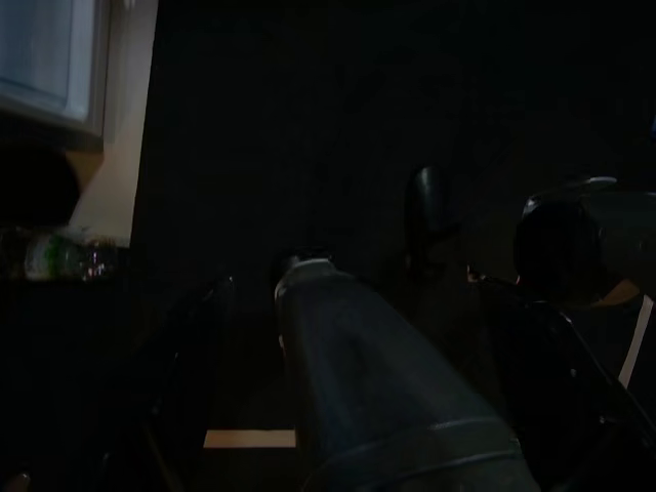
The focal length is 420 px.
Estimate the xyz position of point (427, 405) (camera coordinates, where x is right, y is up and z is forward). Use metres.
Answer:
(0.030, -0.050, 0.130)

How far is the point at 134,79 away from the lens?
570 millimetres

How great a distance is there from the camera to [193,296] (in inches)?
3.65

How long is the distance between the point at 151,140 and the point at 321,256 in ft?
0.939

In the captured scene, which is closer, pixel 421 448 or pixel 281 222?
pixel 421 448

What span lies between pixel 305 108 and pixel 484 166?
294 mm

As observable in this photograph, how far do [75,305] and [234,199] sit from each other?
0.260 m

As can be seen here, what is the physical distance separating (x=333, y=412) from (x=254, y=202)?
1.639ft

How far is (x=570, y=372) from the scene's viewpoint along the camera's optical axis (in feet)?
0.232

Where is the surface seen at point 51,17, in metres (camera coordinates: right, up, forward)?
(-0.308, 0.251, 0.458)

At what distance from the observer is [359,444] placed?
0.121 m

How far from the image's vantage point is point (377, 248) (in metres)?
0.641

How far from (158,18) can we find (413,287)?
0.533 m

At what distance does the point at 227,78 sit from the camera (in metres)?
0.588

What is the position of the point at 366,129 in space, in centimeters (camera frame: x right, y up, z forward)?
(5.3, 17.0, 61.5)

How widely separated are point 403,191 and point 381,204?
0.040 metres

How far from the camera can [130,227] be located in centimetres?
58.1

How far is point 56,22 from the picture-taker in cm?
46.2

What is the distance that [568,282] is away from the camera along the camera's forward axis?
0.266 meters
